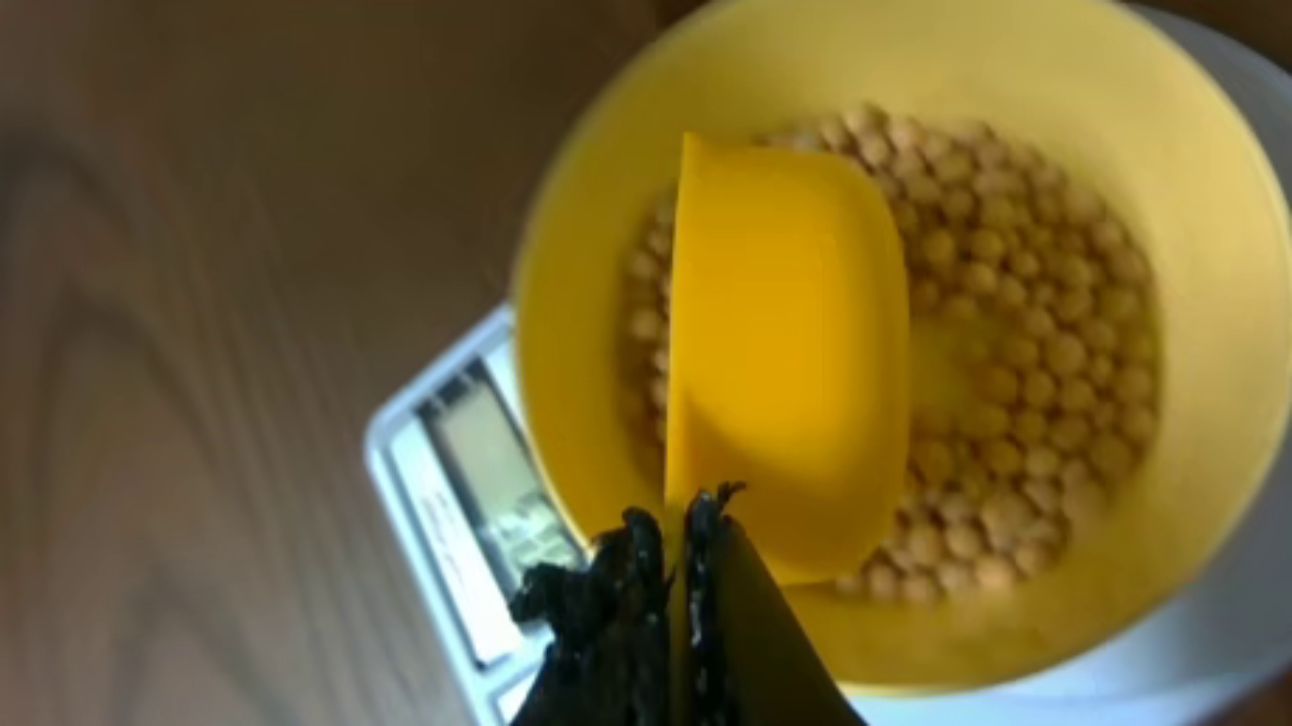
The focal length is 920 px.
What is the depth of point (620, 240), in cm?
17.9
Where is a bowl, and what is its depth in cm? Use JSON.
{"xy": [952, 37], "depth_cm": 16.6}
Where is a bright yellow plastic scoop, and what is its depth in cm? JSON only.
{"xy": [789, 364], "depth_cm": 10.6}
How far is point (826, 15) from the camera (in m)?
0.169
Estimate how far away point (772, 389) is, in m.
0.105
